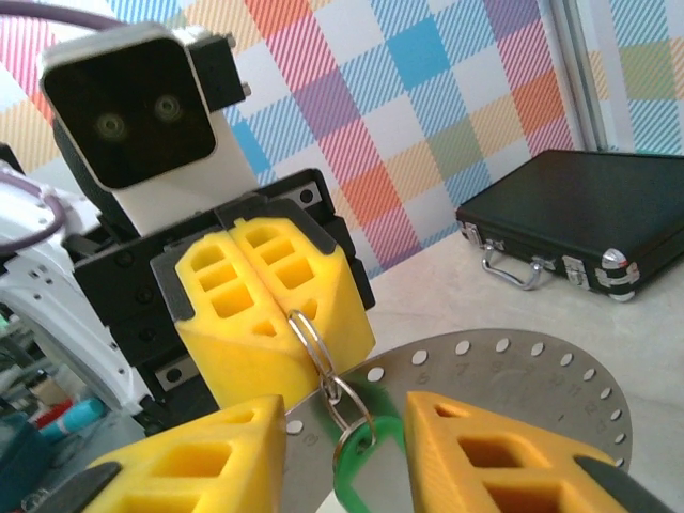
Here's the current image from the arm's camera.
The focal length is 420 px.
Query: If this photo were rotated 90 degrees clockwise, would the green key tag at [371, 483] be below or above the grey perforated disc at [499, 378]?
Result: above
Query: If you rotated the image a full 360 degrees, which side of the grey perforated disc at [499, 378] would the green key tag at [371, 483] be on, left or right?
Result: left
